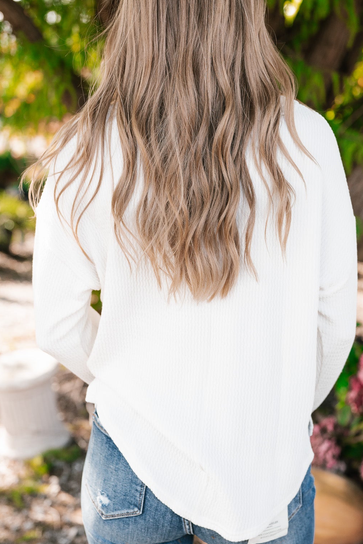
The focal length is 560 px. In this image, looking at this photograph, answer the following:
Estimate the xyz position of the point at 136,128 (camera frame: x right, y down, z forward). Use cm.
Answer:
(-8, -25, 99)

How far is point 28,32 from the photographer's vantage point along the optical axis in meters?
2.53

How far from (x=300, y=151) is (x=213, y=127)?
167mm

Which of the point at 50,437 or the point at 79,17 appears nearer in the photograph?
the point at 79,17

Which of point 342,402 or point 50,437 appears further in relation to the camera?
point 50,437

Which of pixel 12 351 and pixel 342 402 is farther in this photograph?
pixel 12 351

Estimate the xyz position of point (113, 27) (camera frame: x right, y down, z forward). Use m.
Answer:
(-0.14, -0.48, 1.12)

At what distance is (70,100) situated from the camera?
108 inches

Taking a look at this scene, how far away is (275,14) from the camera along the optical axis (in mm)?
2510

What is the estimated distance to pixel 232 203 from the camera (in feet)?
3.29

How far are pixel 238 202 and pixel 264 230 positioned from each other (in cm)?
8

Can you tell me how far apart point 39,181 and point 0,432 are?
9.27 ft

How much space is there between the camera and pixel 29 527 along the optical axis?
2.82 m

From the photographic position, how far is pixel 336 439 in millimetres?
2666

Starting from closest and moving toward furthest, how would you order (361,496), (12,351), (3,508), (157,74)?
(157,74) < (361,496) < (3,508) < (12,351)

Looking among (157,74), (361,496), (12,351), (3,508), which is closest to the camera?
(157,74)

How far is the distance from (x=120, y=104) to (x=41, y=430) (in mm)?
2754

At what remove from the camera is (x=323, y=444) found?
256 centimetres

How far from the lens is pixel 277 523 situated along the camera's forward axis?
1140 mm

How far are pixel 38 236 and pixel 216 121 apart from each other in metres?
0.42

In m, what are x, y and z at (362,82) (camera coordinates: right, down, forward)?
(1.03, -1.08, 3.18)

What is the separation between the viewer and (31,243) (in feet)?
26.4

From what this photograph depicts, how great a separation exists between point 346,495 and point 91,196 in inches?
79.3
